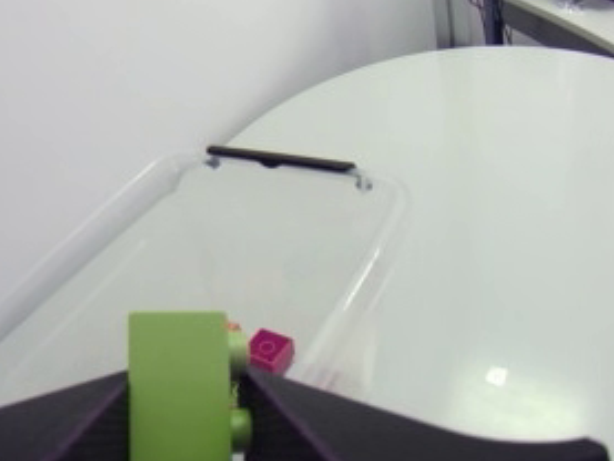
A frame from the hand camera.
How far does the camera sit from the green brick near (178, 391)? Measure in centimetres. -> 8.8 centimetres
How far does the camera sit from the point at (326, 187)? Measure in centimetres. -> 29.9 centimetres
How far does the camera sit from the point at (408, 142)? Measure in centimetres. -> 65.3 centimetres
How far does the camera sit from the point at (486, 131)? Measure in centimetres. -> 65.0 centimetres
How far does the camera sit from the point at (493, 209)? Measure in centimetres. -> 52.4 centimetres
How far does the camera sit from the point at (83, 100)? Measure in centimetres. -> 52.3 centimetres
